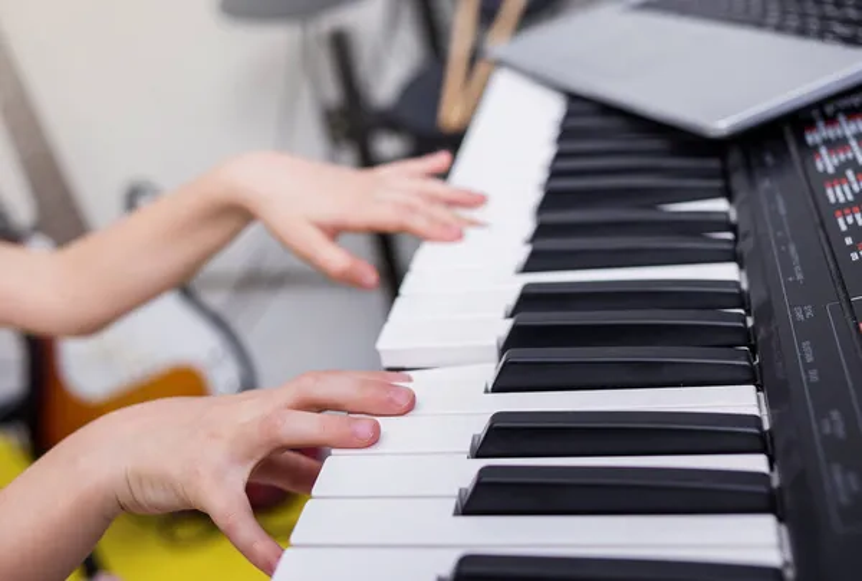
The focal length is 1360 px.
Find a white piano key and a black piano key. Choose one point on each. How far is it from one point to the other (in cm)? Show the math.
White piano key: at (515, 529), depth ≈ 37.7 cm
Black piano key: at (614, 492), depth ≈ 37.8 cm
Gap in the image plane ≈ 2.9 cm
Depth gap = 37.8 - 37.7 = 0.1 cm
Straight-line distance = sqrt(gap in the image plane^2 + depth gap^2) = sqrt(2.9^2 + 0.1^2) = 2.9 cm
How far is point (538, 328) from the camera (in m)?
0.451
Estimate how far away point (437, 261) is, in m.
0.517
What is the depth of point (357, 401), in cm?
42.8
